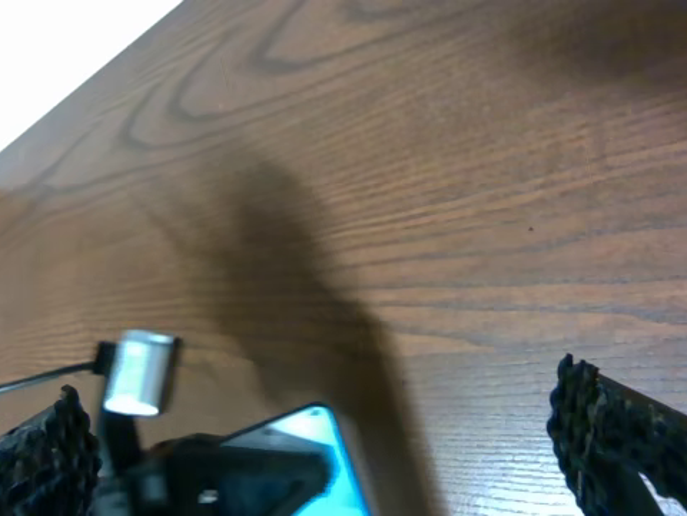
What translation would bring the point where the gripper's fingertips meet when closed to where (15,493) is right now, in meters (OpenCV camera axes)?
(-0.046, 0.004, -0.024)

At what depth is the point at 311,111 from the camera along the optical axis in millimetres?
346

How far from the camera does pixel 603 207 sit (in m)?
0.245

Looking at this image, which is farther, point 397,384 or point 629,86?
point 397,384

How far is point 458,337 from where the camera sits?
28.3 cm

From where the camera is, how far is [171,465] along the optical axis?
21.3 cm

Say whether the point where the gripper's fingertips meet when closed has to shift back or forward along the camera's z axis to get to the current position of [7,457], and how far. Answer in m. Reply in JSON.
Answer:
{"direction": "back", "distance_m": 0.026}

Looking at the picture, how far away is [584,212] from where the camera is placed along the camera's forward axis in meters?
0.249

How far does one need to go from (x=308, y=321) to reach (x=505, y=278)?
142 millimetres

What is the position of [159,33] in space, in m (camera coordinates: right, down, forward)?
(-0.186, -0.226, 0.452)

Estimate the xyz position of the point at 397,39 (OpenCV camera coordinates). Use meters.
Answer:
(0.035, -0.145, 0.310)

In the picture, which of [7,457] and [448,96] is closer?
[7,457]

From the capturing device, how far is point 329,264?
33.3cm

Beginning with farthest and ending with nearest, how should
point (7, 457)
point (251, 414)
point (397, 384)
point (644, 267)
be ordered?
point (251, 414), point (397, 384), point (644, 267), point (7, 457)

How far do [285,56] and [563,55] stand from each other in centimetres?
20.1

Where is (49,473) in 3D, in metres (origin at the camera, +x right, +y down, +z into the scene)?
(-0.053, 0.039, 0.079)

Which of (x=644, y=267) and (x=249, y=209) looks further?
(x=249, y=209)

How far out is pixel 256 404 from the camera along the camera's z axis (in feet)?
1.205

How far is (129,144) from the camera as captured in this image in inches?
18.71

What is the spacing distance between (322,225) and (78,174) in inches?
14.53

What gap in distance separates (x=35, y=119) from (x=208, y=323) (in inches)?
17.17

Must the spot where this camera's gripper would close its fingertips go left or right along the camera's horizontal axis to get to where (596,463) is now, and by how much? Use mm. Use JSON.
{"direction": "right", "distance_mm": 48}

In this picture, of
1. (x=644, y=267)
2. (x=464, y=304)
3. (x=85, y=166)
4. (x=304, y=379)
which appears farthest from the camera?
(x=85, y=166)

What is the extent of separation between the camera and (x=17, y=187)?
627mm

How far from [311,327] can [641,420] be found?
27.6cm

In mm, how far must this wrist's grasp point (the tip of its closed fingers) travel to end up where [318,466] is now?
167
